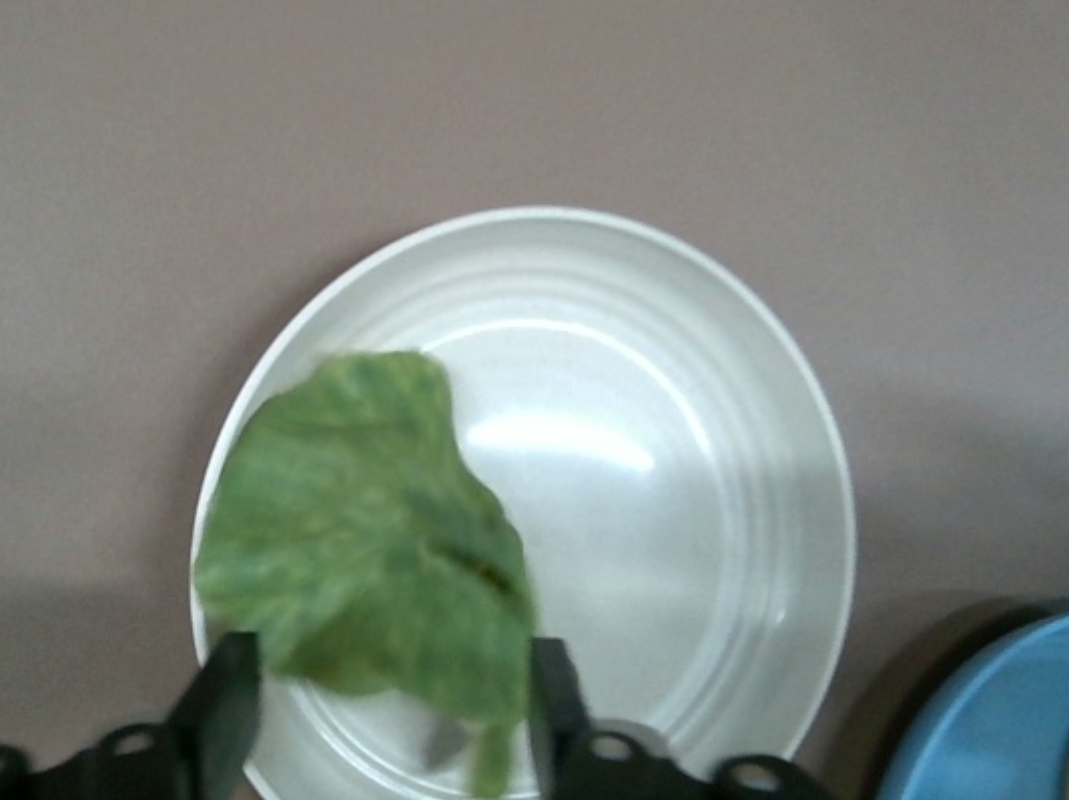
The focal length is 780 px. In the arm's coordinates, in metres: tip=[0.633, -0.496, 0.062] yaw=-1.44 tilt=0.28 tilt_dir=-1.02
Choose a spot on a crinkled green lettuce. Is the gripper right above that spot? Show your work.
Crinkled green lettuce: pixel (364, 554)
Going straight down, the gripper lands at: (369, 657)
Gap right in the picture ≈ -0.001 m
Gap up in the picture ≈ 0.026 m
Picture right, in the arm's axes = (cos(yaw), sin(yaw)) = (cos(-1.44), sin(-1.44)) = (0.130, -0.991)
Picture up, in the arm's axes = (-sin(yaw), cos(yaw)) = (0.991, 0.130)
Move = gap right × picture right + gap up × picture up = -0.001 × (0.130, -0.991) + 0.026 × (0.991, 0.130) = (0.026, 0.004) m
New position = tip + move = (0.633, -0.496) + (0.026, 0.004) = (0.659, -0.492) m
Length of the move = √(0.026² + 0.004²) = 0.026 m
Lined up (within 0.02 m)? 0.026 ≥ 0.02, so no
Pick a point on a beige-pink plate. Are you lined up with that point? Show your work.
Beige-pink plate: pixel (696, 496)
Going straight down, the gripper lands at: (369, 657)
Gap right in the picture ≈ 0.109 m
Gap up in the picture ≈ 0.033 m
Picture right, in the arm's axes = (cos(yaw), sin(yaw)) = (cos(-1.44), sin(-1.44)) = (0.130, -0.991)
Picture up, in the arm's axes = (-sin(yaw), cos(yaw)) = (0.991, 0.130)
Move = gap right × picture right + gap up × picture up = 0.109 × (0.130, -0.991) + 0.033 × (0.991, 0.130) = (0.047, -0.104) m
New position = tip + move = (0.633, -0.496) + (0.047, -0.104) = (0.680, -0.600) m
Length of the move = √(0.047² + (-0.104)²) = 0.114 m
Lined up (within 0.02 m)? 0.114 ≥ 0.02, so no
